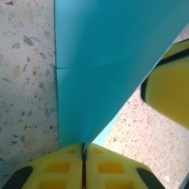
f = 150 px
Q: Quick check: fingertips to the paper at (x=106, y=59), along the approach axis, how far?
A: about 3.2 cm
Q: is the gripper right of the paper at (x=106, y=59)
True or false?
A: false
